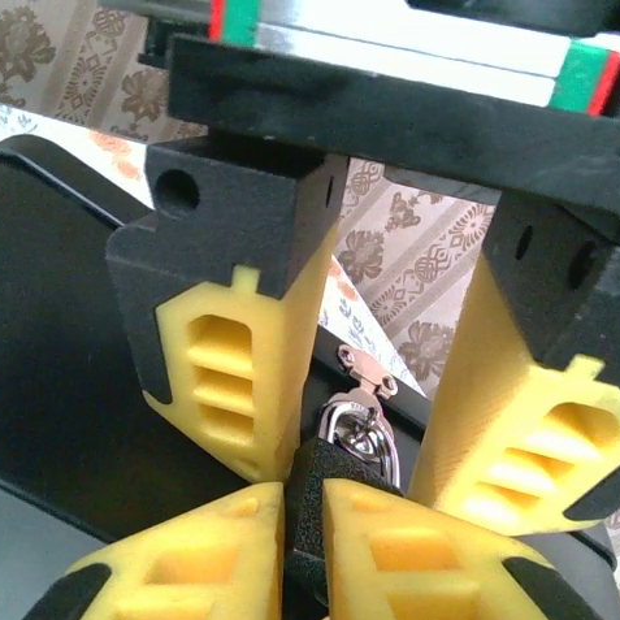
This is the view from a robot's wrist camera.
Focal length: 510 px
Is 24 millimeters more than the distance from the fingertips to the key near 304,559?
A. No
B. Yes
B
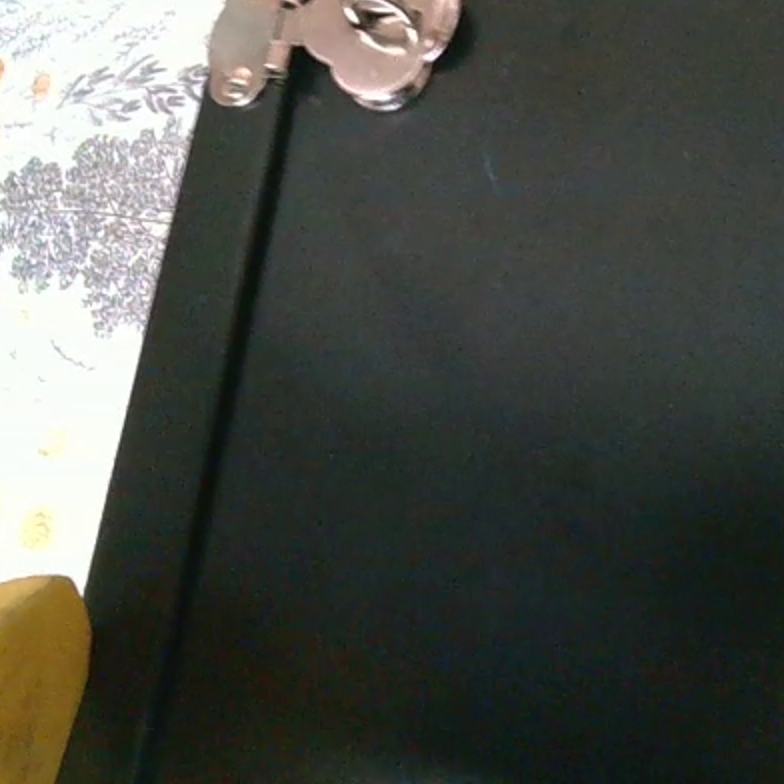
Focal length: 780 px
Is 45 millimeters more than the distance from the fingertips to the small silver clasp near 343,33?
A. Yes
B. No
B
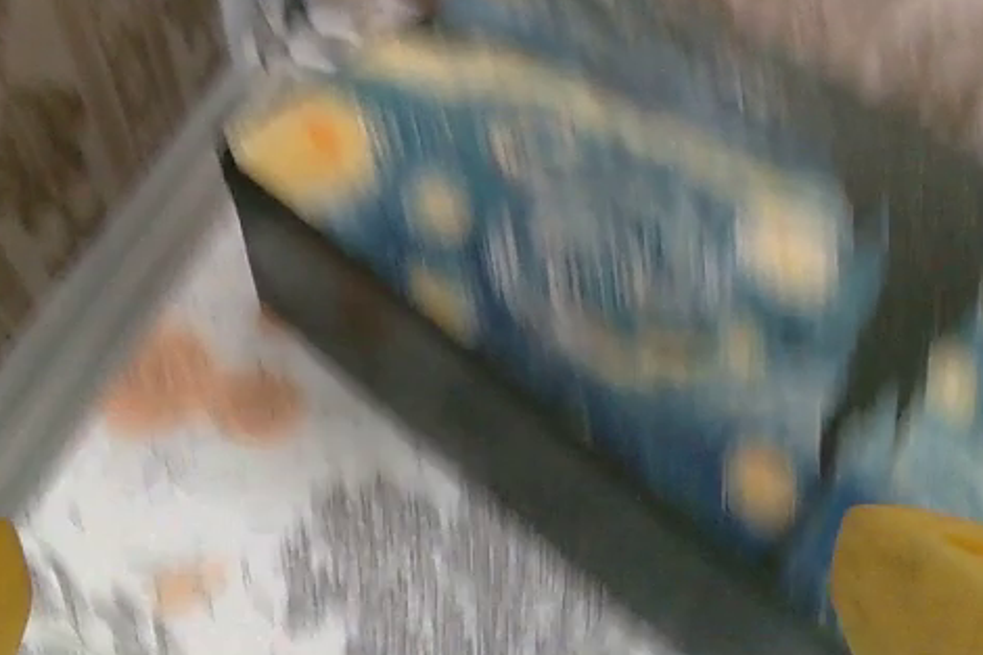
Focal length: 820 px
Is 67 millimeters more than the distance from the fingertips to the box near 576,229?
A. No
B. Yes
A
